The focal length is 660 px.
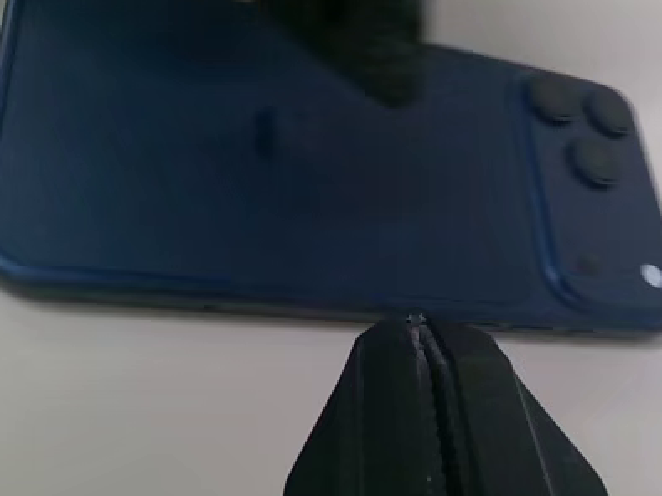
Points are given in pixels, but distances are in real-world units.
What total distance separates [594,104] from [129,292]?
0.517ft

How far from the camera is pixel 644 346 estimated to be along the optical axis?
0.637ft

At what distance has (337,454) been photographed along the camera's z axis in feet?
0.215

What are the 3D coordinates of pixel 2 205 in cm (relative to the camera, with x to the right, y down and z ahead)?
(-6.8, -0.9, 13.9)

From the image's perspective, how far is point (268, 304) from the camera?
0.148 metres

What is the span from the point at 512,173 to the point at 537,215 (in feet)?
0.048

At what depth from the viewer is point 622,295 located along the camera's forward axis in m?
0.187

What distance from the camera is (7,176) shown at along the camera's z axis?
142 mm

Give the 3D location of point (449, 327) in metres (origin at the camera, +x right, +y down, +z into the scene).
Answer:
(0.015, 0.010, 0.084)

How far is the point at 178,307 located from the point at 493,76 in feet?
0.413

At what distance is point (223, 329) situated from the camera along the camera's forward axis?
0.158 meters

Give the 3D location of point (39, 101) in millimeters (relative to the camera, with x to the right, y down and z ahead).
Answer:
(-65, -33, 152)

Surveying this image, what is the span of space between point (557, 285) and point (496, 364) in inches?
4.58

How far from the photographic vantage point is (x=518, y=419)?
0.066 m

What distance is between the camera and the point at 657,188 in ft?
0.735

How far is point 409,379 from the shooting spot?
73 millimetres

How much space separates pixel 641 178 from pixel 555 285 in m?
0.058
